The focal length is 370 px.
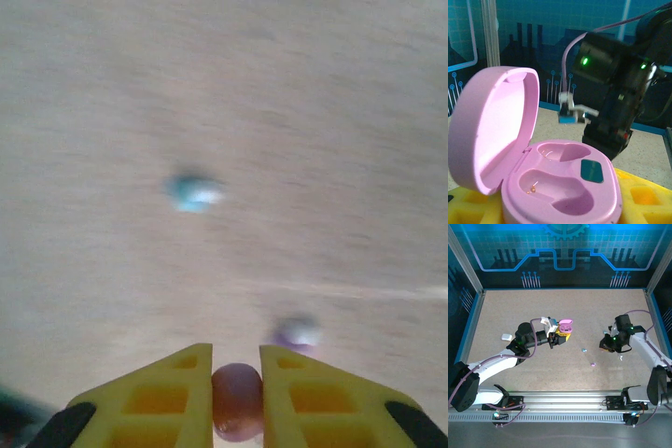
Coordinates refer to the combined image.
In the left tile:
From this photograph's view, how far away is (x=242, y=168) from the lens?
185 mm

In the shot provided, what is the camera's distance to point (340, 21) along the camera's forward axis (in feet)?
0.466

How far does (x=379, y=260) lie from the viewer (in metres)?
0.163

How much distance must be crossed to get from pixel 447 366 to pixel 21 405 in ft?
1.583

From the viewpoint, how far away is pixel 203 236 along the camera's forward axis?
0.213m

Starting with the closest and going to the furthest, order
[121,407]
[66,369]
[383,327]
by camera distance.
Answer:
1. [121,407]
2. [383,327]
3. [66,369]

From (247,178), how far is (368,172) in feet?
0.194

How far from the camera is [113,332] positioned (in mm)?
293

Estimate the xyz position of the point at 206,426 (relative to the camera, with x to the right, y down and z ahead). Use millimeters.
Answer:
(-3, 34, 60)

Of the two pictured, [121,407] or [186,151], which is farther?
[186,151]

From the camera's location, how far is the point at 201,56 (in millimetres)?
178

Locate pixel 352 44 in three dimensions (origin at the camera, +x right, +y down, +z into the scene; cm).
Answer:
(5.1, -7.0, 14.2)

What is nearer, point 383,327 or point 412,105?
point 412,105

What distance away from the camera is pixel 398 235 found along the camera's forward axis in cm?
15.5

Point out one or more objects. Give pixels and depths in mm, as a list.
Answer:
- small purple earbud (236,403): 80 mm

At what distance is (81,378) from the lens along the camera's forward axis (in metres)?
0.345

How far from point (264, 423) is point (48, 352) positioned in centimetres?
35.6

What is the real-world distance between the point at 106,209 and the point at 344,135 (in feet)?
0.541
